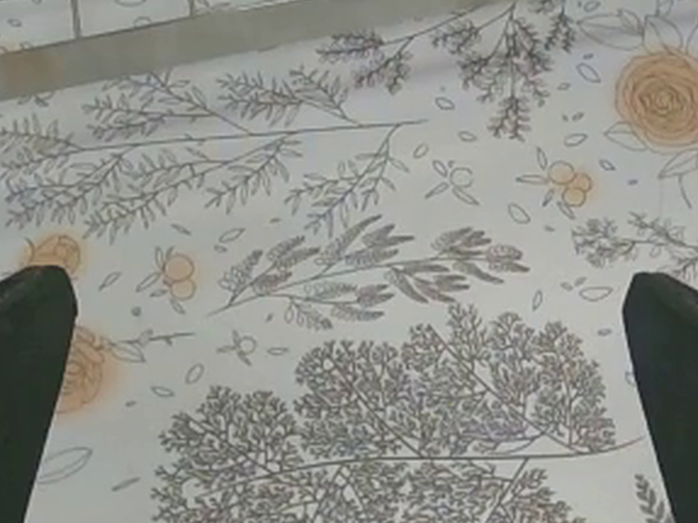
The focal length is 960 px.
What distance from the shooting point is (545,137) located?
35.1 centimetres

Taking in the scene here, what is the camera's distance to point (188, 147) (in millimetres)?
349

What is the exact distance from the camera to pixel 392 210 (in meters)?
0.344

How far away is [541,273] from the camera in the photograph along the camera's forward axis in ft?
1.113

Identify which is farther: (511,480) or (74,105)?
(74,105)

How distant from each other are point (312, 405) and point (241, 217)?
2.78 inches

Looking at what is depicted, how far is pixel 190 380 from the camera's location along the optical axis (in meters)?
0.330

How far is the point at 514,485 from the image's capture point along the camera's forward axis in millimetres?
323

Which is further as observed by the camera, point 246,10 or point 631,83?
point 631,83

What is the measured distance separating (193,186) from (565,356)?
0.474 feet

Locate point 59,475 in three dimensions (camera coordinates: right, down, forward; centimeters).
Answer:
(-9.6, 7.0, 32.3)

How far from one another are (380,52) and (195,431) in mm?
154

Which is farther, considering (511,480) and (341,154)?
(341,154)

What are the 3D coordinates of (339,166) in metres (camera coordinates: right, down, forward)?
(-0.003, -0.035, 0.348)

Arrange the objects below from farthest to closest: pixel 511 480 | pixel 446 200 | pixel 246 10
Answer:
pixel 446 200, pixel 511 480, pixel 246 10

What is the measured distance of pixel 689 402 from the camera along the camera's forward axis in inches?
4.92

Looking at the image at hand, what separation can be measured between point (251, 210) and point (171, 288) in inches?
1.55

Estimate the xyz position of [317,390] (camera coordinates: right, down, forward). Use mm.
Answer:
(-11, 43, 330)

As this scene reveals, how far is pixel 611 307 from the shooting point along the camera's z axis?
0.337 metres

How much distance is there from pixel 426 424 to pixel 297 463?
0.045 m

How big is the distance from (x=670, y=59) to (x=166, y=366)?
0.716 ft

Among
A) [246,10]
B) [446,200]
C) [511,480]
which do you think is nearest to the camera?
[246,10]

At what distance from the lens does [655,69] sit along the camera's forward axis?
1.172 feet
